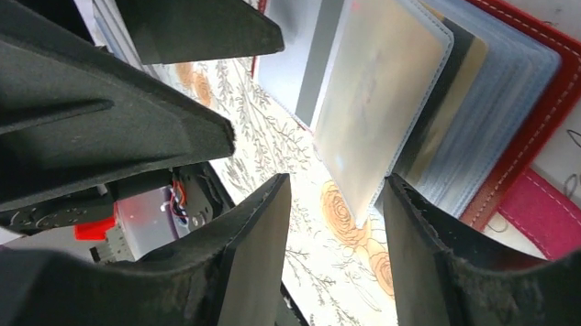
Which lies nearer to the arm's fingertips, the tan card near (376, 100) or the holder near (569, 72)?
The tan card.
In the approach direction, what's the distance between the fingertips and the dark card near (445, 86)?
0.5in.
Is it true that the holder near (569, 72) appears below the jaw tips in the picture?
No.
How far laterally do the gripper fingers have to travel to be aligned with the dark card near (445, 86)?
Right: 1.4in.
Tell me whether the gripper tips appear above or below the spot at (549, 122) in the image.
Below.
